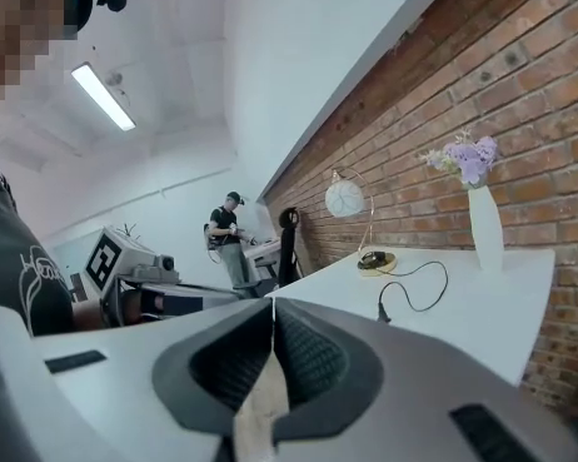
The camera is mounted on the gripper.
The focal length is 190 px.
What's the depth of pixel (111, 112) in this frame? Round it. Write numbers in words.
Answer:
one hundred forty-one centimetres
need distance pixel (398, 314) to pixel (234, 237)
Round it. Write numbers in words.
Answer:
two hundred fifty-nine centimetres
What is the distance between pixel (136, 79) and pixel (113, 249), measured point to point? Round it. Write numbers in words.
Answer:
two hundred seventy-six centimetres
